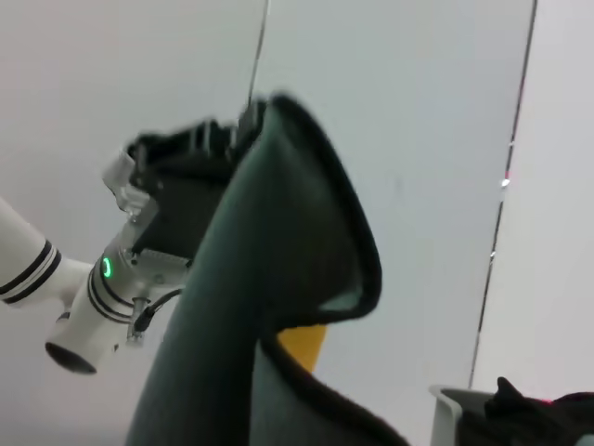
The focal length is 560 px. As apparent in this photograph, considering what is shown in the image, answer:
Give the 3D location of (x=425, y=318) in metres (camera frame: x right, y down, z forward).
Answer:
(0.173, 0.133, 0.797)

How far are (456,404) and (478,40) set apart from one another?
0.56 metres

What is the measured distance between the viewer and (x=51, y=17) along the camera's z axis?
0.67 meters

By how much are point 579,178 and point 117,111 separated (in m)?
0.56

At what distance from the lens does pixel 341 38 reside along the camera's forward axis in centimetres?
75.9

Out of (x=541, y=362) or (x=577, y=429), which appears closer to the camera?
(x=577, y=429)

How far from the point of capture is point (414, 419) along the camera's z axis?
2.614ft

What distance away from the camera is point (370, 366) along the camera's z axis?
780 mm

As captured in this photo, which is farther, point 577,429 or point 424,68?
point 424,68

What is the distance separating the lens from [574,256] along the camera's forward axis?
0.66 m

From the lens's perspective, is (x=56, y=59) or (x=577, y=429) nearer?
(x=577, y=429)

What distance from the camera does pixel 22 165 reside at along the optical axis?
0.67m

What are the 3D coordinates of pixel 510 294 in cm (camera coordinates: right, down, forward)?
(27.7, 9.4, 75.9)

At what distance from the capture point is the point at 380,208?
0.78 meters

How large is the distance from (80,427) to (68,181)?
0.30 meters

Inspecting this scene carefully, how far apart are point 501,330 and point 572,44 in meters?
0.39

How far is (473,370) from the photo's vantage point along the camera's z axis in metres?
0.81

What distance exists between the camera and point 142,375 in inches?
27.77

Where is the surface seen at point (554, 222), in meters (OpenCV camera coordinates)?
(0.310, -0.002, 0.700)

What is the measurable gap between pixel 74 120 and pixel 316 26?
330 millimetres

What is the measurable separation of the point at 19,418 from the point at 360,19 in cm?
66.1
